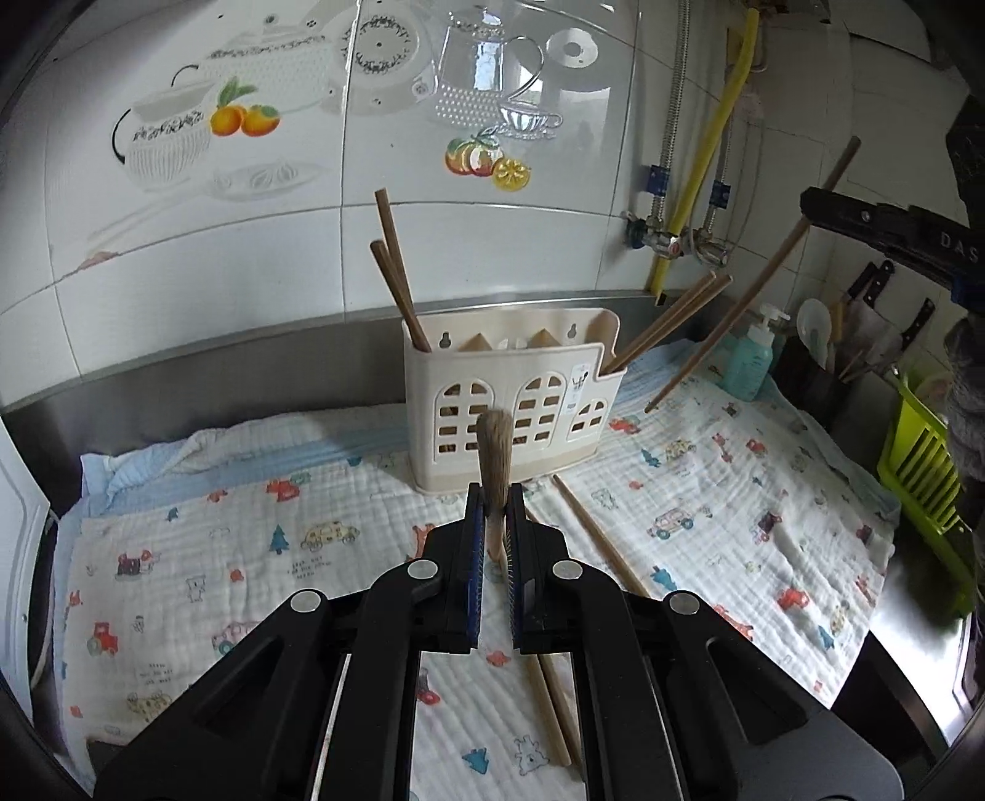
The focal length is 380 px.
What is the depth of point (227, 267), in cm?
26.8
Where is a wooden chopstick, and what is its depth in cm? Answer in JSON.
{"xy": [377, 246], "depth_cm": 17.3}
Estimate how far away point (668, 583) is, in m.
0.264
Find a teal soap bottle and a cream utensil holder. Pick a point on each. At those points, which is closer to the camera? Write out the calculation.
Teal soap bottle: at (750, 360), depth ≈ 49.9 cm
Cream utensil holder: at (555, 396), depth ≈ 30.3 cm
Depths: 30.3 < 49.9
Closer to the camera: cream utensil holder
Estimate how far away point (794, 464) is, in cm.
40.3
